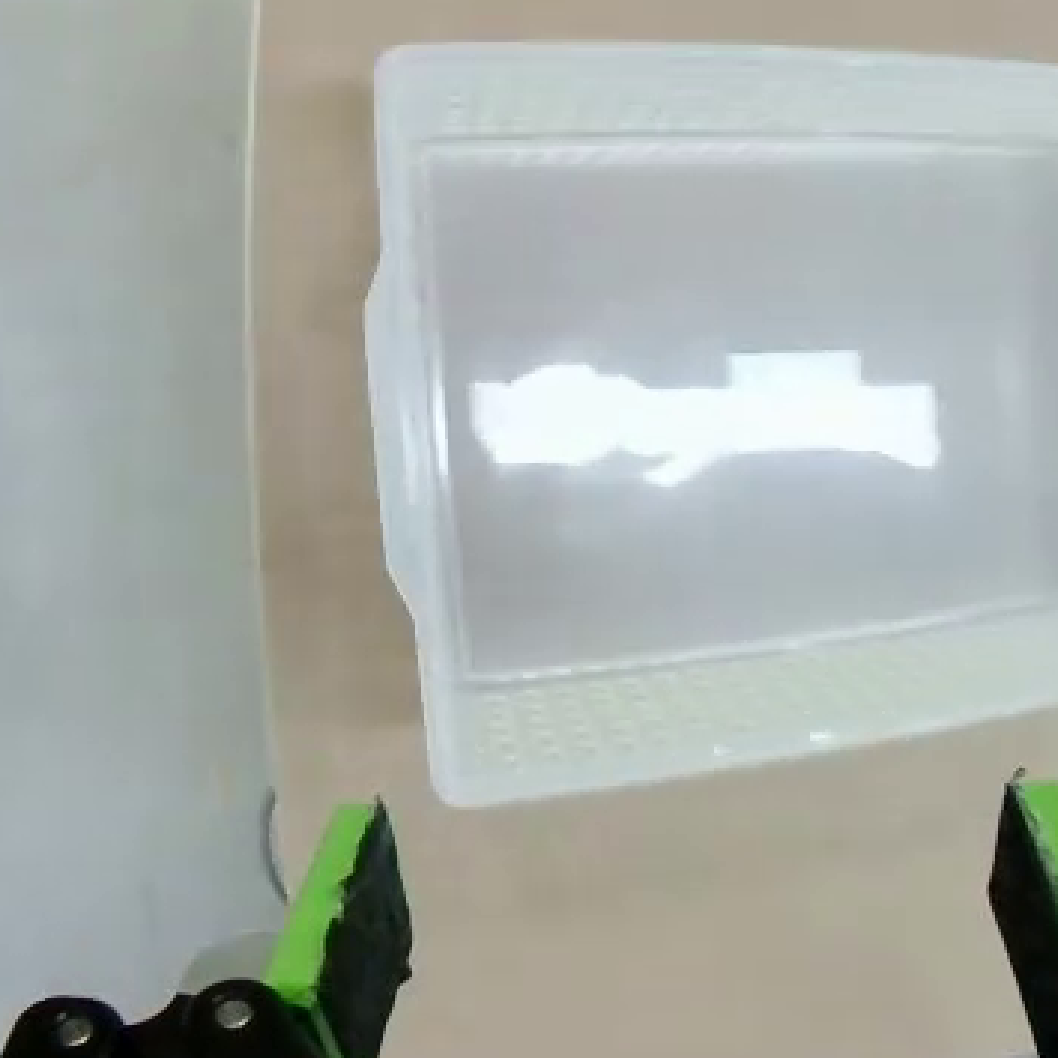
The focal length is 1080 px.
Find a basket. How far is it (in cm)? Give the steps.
Pixel: (802, 721)
Endpoints: (806, 49), (806, 754)
Apparent size = 754 - 49 = 705 px
True size ~ 21.2 cm
Distance from the camera = focal length * true size / apparent size = 1080 * 21.2 / 705 = 32.5 cm
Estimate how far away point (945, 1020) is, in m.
0.438
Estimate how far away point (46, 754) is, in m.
1.033
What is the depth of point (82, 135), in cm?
96.7
